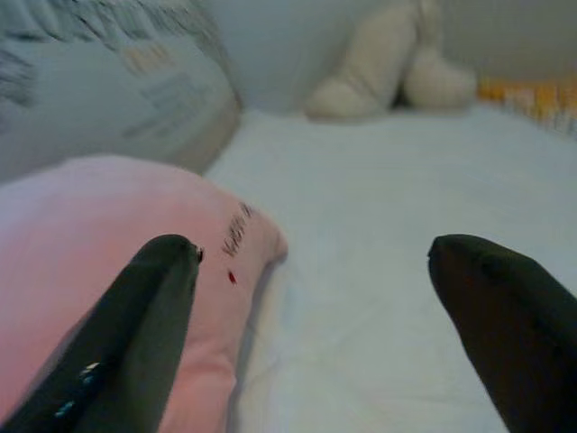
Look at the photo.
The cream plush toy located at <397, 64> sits 0.944 m from the camera.
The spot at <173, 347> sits 0.083 m from the camera.
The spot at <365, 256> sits 0.424 m from the camera.
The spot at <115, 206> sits 0.275 m from the camera.
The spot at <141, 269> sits 0.079 m from the camera.
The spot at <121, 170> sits 0.328 m from the camera.
